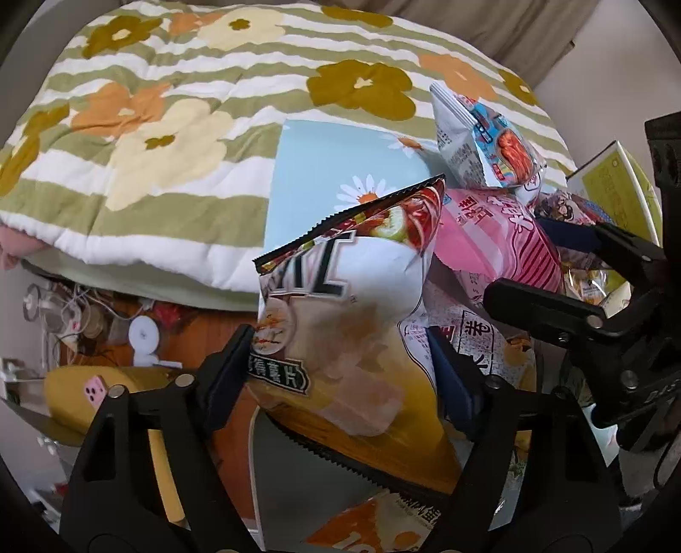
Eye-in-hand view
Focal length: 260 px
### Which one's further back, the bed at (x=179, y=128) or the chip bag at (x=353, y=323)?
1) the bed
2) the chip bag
1)

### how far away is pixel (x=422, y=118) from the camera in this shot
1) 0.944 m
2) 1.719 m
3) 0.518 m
3)

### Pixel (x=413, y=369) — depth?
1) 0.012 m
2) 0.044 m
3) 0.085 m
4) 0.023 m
3)

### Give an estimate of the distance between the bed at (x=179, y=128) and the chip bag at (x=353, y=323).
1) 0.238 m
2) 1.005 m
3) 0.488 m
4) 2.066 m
3)

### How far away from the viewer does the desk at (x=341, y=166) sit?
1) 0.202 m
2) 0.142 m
1)

